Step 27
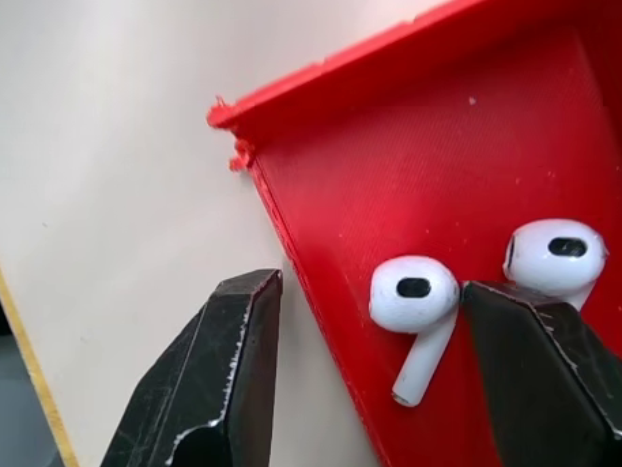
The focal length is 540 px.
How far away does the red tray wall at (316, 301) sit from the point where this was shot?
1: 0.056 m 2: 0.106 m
2
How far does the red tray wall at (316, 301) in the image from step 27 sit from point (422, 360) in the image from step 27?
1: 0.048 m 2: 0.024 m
2
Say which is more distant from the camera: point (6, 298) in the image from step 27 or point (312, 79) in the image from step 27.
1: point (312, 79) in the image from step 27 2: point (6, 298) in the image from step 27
2
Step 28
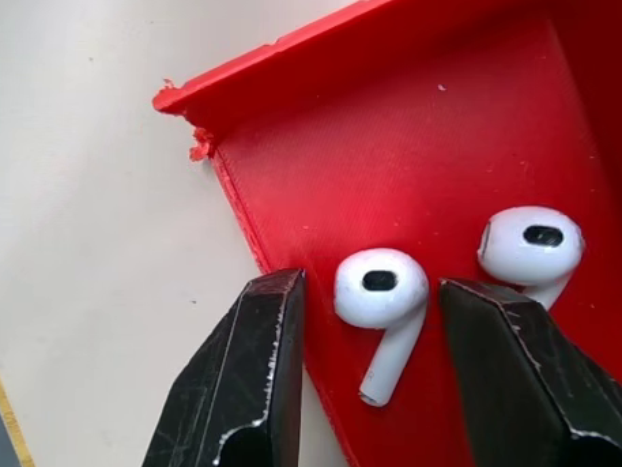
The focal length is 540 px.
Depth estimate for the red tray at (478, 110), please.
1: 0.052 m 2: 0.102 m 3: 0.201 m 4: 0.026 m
2
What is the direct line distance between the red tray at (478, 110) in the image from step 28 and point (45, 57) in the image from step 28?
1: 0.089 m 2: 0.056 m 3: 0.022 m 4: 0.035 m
1
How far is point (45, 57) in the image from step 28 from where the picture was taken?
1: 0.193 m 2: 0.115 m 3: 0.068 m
2
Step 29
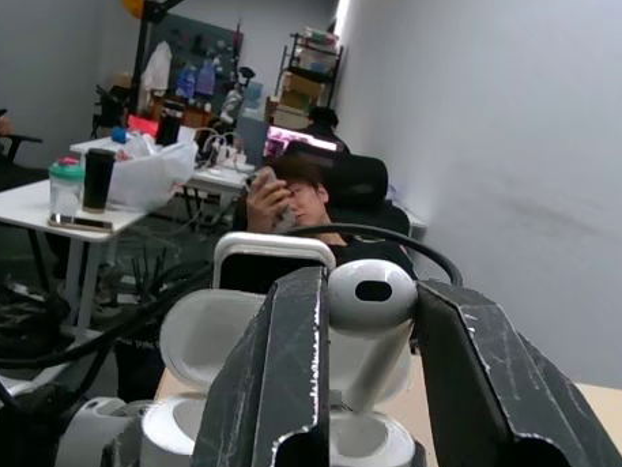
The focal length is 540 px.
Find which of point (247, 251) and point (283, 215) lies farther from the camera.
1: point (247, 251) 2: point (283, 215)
2
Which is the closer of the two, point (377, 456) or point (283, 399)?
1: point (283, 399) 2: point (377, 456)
1
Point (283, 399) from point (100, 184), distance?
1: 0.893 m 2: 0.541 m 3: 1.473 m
3
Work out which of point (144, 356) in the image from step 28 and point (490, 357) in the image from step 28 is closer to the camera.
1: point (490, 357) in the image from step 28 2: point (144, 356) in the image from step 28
1
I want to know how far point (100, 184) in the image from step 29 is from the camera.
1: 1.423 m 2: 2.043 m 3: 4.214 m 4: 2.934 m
1
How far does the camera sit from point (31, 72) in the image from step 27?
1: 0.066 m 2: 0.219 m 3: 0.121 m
3
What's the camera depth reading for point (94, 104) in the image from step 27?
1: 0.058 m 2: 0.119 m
2
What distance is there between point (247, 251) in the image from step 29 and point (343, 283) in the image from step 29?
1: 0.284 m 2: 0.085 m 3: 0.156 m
2
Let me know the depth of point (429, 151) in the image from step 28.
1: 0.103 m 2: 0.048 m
1
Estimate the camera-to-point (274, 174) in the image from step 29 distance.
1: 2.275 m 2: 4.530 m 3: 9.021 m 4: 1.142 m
4
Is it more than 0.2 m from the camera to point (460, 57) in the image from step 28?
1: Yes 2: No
2
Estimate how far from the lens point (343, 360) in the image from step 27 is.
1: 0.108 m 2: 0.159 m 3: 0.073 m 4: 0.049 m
1
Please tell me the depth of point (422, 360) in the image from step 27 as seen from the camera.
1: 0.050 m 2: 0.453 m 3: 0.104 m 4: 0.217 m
3
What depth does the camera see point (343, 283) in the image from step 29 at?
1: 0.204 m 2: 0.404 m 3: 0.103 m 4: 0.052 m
3
